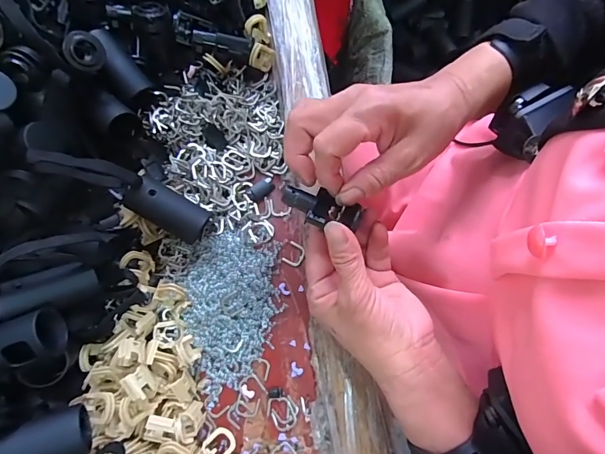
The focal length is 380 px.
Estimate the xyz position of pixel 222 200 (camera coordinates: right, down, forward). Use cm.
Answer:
(-7.0, -2.3, 33.9)

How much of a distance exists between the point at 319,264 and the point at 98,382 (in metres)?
0.200

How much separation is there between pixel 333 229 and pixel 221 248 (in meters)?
0.130

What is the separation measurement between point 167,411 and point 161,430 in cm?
1.4

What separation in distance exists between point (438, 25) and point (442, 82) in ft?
1.527

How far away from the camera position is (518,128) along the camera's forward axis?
257 millimetres

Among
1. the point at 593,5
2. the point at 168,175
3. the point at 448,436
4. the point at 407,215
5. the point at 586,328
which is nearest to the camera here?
the point at 586,328

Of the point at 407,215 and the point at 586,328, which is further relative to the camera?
the point at 407,215

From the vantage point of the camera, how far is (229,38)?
1.115 ft

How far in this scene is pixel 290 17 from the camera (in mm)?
359

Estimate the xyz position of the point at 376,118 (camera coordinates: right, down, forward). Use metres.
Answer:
(0.043, -0.063, 0.218)

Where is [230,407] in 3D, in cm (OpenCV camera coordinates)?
(-5.9, 14.9, 31.6)

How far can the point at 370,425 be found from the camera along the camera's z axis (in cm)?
29.5

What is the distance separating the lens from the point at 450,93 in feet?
0.778

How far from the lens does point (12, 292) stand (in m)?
0.259

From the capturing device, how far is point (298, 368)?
12.49 inches

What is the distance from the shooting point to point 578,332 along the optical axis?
152 millimetres

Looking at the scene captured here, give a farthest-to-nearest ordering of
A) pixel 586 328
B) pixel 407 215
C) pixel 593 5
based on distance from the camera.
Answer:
pixel 407 215 → pixel 593 5 → pixel 586 328

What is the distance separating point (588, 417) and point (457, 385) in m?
0.098

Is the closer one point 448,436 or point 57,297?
point 448,436

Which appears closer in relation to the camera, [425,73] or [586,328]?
[586,328]

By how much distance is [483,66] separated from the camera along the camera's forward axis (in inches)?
9.85

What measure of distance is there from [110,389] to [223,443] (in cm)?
9.7
